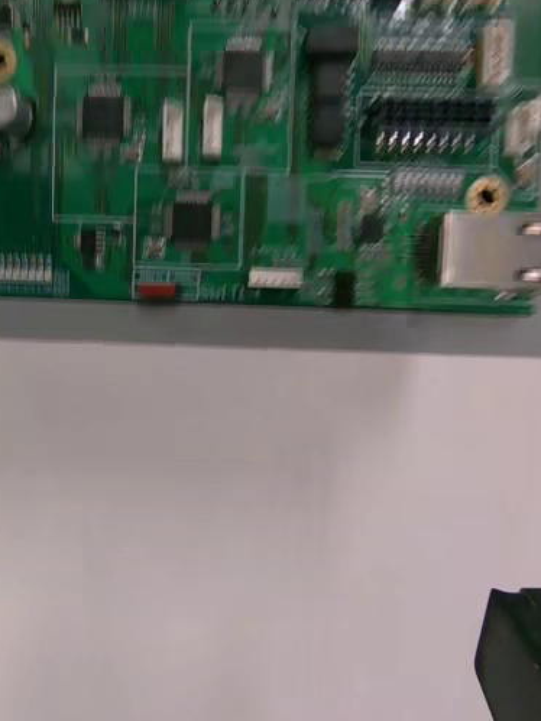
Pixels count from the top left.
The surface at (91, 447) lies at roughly 28.8 centimeters from the camera.
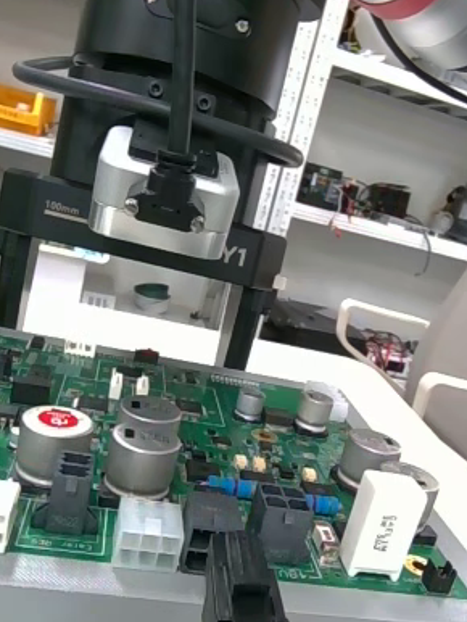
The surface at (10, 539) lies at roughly 13.6 centimeters from the camera.
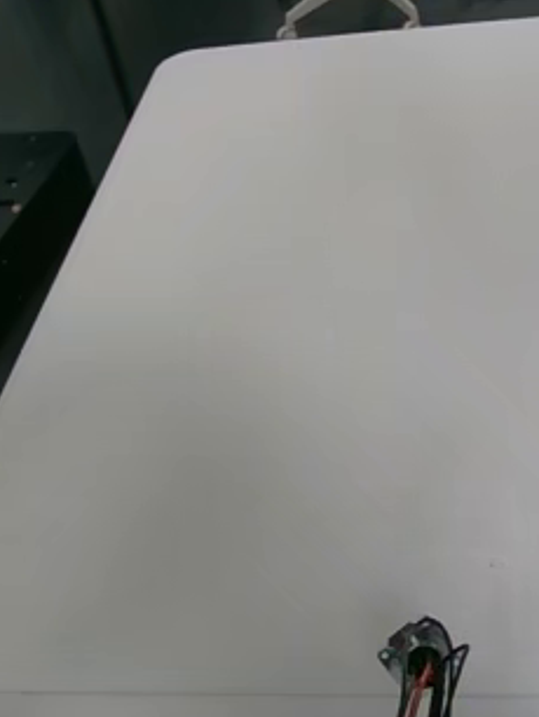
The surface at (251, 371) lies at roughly 73.5 centimeters from the camera.
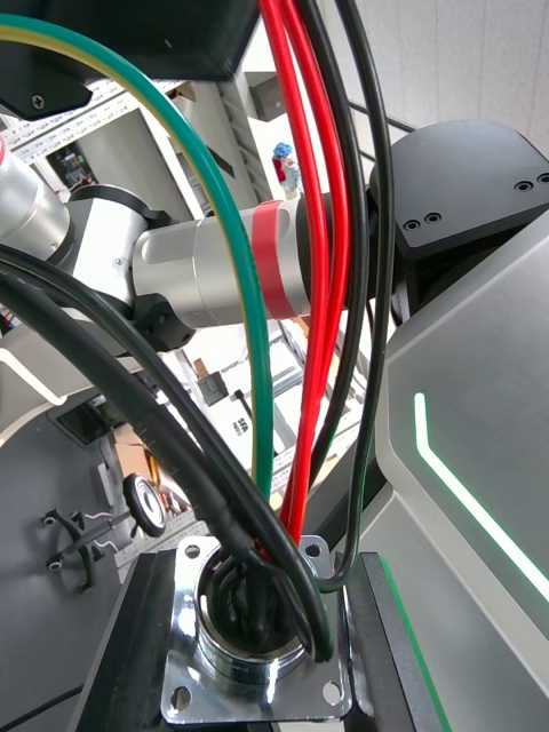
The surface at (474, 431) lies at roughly 14.8 centimeters from the camera.
